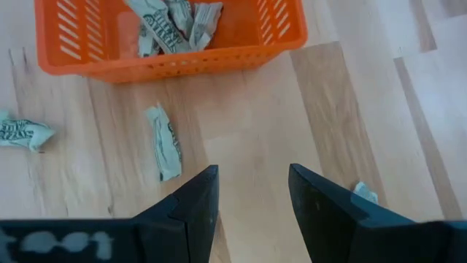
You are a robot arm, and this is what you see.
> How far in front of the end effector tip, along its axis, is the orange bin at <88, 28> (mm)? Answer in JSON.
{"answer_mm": 88}
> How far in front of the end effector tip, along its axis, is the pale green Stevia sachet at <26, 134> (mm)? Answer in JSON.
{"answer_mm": 59}
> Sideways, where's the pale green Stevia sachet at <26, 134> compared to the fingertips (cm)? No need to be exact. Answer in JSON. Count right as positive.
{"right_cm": -16}
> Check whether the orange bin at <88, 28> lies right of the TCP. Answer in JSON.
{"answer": false}
